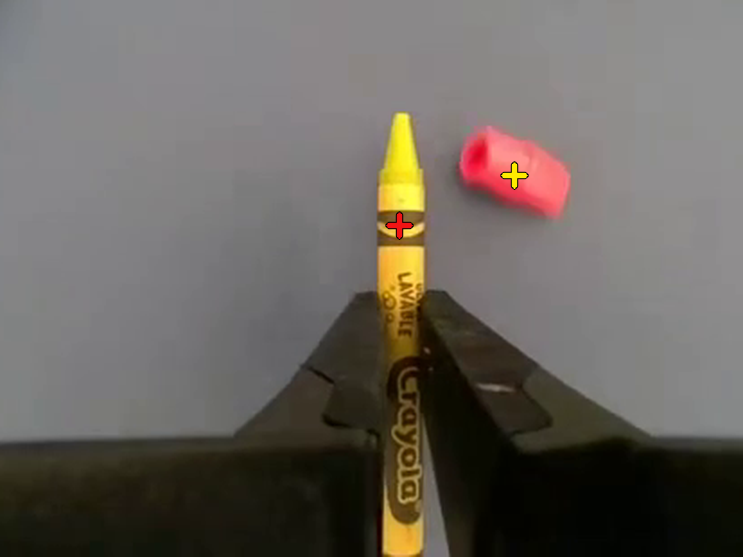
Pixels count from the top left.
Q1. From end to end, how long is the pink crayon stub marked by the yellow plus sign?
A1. 2.5 centimetres

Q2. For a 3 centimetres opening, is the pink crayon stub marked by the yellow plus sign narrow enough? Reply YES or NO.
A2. YES

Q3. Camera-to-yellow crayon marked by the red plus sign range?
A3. 10.3 centimetres

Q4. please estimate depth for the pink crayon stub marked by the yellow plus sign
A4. 11.6 centimetres

